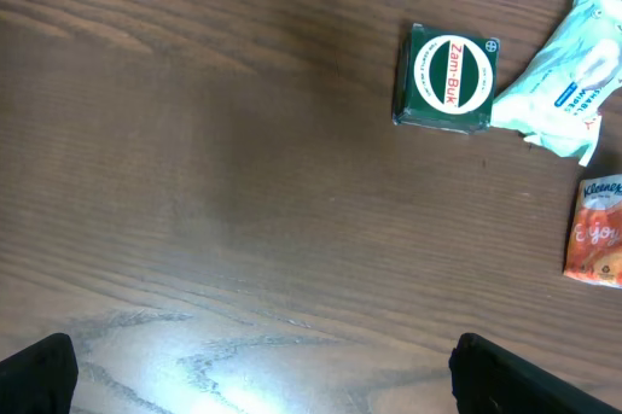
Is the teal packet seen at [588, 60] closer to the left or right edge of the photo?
right
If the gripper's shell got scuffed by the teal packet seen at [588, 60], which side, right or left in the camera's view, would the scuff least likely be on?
left
